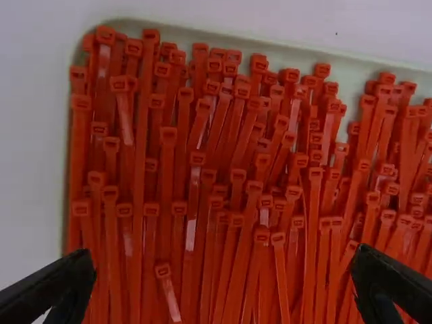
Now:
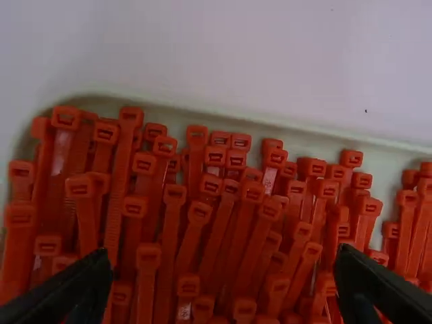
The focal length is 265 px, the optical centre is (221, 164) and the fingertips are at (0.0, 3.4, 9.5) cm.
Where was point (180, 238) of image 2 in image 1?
[190, 125]
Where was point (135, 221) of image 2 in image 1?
[157, 111]
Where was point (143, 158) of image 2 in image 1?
[161, 65]
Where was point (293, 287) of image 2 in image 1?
[275, 165]
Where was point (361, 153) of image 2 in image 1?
[329, 65]
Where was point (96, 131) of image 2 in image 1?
[127, 46]
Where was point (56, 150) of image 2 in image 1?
[100, 60]
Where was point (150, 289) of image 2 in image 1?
[171, 160]
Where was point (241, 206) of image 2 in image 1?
[235, 103]
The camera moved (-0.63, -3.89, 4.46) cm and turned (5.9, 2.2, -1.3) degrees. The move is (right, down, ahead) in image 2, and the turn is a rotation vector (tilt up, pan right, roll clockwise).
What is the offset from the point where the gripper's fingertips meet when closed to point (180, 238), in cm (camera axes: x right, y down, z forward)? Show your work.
Same point in image 1: (190, 125)
Lens distortion: small
Without the rotation = (190, 125) rotated by (-5.9, -2.2, 1.3) degrees = (181, 152)
Shift in y = 152 − 238 = -86 px
Pixels from centre = 152 − 164 = -12 px
Depth = (focal length × move down − pixels from centre × move ahead) / shift = (265 × (-3.89) − (-12) × 4.46) / (-86) = (-1030.85 − (-53.52)) / (-86) = -977.33 / (-86) = 11.4 cm
Right of the camera = (x − centre x) × depth / focal length = (180 − 221) × 11.4 / 265 = -1.8 cm
Down from the camera = (y − centre y) × depth / focal length = (238 − 164) × 11.4 / 265 = 3.2 cm
From the fingertips = (right, down, depth) − fingertips = (-1.8, 3.2, 11.4) − (0.0, 3.4, 9.5) = (-1.8, -0.2, 1.9) cm
If I closed now, would that point be between the fingertips? no
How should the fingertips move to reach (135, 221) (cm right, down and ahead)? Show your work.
Same point in image 1: (157, 111)
Lens distortion: small
Without the rotation = (157, 111) rotated by (-5.9, -2.2, 1.3) degrees = (148, 137)
Shift in y = 137 − 221 = -84 px
Pixels from centre = 137 − 164 = -27 px
Depth = (focal length × move down − pixels from centre × move ahead) / shift = (265 × (-3.89) − (-27) × 4.46) / (-84) = (-1030.85 − (-120.42)) / (-84) = -910.43 / (-84) = 10.8 cm
Right of the camera = (x − centre x) × depth / focal length = (135 − 221) × 10.8 / 265 = -3.5 cm
Down from the camera = (y − centre y) × depth / focal length = (221 − 164) × 10.8 / 265 = 2.3 cm
From the fingertips = (right, down, depth) − fingertips = (-3.5, 2.3, 10.8) − (0.0, 3.4, 9.5) = (-3.5, -1.1, 1.3) cm
If I closed now, would that point be between the fingertips? no
